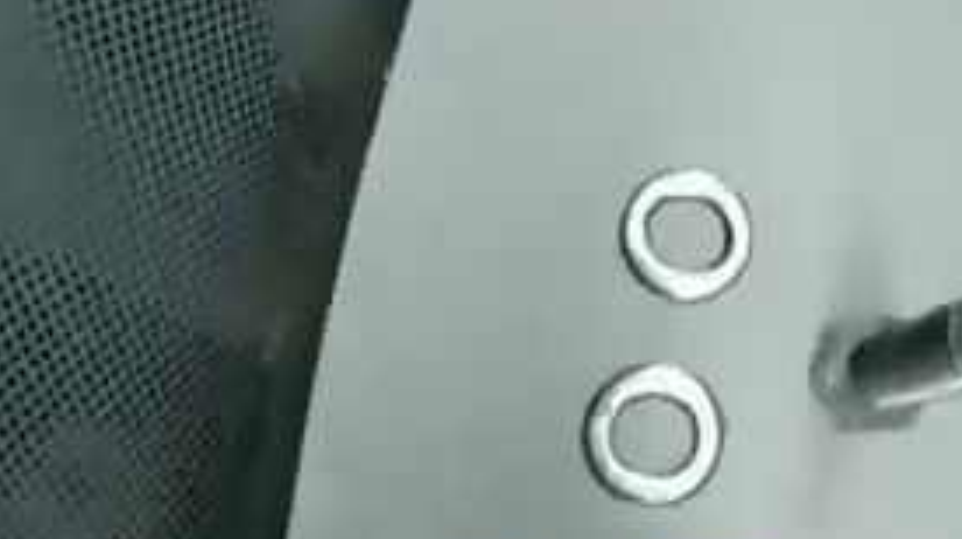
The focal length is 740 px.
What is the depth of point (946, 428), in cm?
18.6
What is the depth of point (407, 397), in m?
0.196
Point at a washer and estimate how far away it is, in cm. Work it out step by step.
Pixel: (676, 187)
Edge pixels: (687, 169), (687, 302)
Size in pixels = 302 - 169 = 133 px
Actual size ≈ 3.8 cm
Depth = focal length * actual size / size in pixels = 740 * 3.8 / 133 = 21.1 cm
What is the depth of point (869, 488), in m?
0.183
